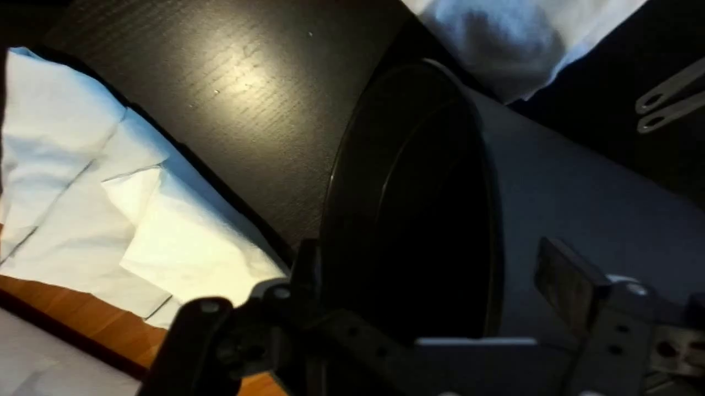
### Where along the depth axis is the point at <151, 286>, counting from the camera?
around 45cm

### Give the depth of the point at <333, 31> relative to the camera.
around 33cm

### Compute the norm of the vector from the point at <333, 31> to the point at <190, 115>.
around 15cm

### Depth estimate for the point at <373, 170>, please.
around 39cm

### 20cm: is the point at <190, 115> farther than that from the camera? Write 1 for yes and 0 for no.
1

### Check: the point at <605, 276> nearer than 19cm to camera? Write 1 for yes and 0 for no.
1

